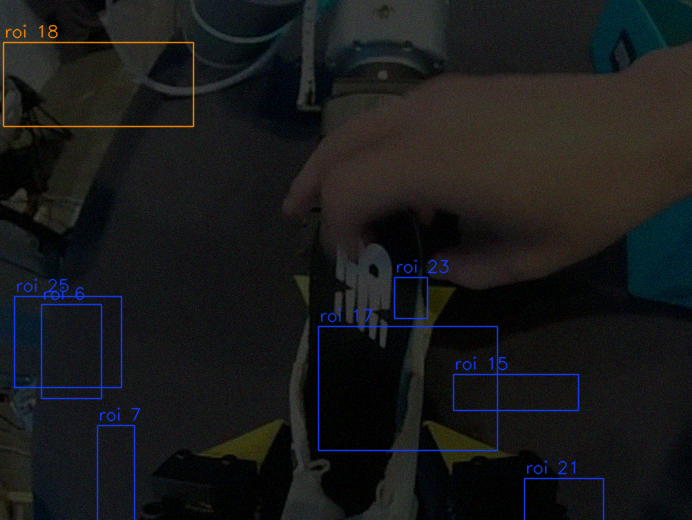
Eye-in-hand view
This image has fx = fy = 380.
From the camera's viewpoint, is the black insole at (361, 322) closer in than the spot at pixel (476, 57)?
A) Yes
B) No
A)

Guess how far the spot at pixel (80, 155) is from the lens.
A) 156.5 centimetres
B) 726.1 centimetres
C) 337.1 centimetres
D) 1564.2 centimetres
A)

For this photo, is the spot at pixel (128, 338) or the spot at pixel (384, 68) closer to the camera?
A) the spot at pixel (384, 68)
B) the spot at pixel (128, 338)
A)

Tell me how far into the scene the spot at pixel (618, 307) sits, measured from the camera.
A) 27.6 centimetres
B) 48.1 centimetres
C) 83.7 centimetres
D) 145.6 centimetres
A)

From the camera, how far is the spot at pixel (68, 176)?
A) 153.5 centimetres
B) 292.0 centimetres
A)

